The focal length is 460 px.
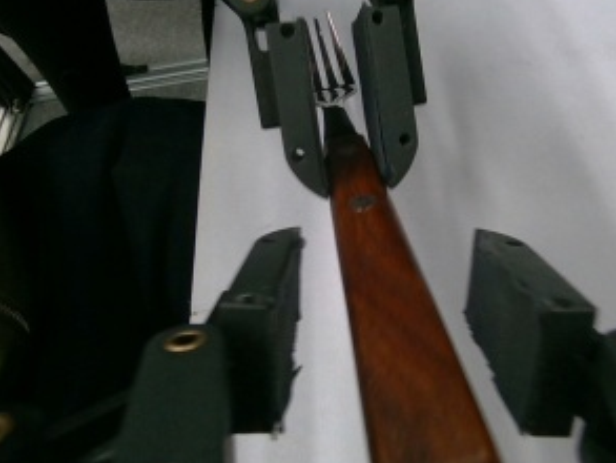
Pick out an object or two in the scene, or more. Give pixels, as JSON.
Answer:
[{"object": "fork", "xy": [389, 314]}]

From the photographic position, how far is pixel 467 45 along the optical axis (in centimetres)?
22.6

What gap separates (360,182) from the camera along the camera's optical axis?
108 millimetres

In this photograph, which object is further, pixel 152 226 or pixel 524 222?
pixel 152 226

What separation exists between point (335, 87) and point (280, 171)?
0.07 m

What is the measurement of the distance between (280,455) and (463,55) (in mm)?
197

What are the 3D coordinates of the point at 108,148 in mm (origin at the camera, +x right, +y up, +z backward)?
(-119, 50, -280)

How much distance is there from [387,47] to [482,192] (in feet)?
0.33

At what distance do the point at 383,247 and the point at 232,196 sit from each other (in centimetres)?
12.5

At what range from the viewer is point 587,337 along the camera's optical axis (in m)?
0.06

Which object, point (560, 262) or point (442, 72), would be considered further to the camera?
point (442, 72)

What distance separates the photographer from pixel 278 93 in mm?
100

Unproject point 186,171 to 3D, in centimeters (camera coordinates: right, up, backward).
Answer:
(-7.2, 3.6, -27.6)

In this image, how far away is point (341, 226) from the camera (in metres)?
0.10

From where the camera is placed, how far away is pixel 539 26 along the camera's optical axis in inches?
8.84

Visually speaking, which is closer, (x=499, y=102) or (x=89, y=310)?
(x=499, y=102)

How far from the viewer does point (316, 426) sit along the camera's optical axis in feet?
0.49

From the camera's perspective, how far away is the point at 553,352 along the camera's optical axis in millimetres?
59
